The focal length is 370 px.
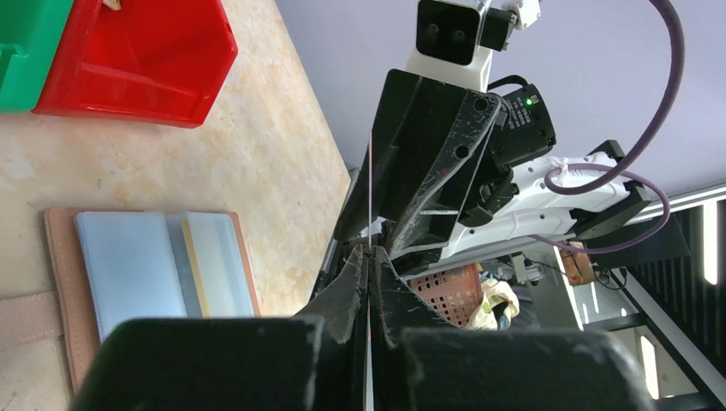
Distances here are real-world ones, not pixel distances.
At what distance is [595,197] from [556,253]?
2.113 feet

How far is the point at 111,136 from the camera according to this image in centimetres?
23.7

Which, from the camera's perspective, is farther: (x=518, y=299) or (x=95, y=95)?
(x=518, y=299)

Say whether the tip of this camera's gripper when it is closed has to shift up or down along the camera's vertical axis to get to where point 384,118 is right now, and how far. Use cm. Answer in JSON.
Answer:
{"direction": "up", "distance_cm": 7.4}

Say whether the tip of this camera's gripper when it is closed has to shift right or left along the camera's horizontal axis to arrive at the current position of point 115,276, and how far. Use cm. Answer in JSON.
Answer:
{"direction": "left", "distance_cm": 13.9}

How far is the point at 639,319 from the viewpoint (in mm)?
4394

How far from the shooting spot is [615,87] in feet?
2.298

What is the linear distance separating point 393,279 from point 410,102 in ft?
0.512

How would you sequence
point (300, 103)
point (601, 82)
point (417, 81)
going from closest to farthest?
point (417, 81), point (300, 103), point (601, 82)

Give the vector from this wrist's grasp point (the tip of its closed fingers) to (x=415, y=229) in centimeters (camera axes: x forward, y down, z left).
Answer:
(7.7, -0.5, -2.8)

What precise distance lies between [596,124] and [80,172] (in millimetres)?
829

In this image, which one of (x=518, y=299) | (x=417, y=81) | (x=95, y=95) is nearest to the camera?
(x=95, y=95)

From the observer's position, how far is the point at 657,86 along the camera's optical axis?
69.1cm

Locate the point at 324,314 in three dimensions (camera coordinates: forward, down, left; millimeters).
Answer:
(79, 23, 10)

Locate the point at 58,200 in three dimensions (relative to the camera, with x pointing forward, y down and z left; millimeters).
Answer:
(194, -3, 165)

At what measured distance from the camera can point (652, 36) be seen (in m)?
0.652

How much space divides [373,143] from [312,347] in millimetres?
203

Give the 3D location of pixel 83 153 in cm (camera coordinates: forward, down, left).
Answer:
(21.5, -3.0, 16.8)

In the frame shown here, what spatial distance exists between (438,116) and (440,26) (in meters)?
0.061

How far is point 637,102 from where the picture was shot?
0.709 metres

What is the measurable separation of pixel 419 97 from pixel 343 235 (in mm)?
102

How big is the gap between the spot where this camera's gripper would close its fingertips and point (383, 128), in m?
0.107

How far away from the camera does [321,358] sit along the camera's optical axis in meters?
0.033

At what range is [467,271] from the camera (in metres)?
0.921

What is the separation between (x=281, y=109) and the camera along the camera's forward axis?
523 millimetres

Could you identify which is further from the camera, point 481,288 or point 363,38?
point 481,288

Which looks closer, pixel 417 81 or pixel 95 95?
pixel 95 95
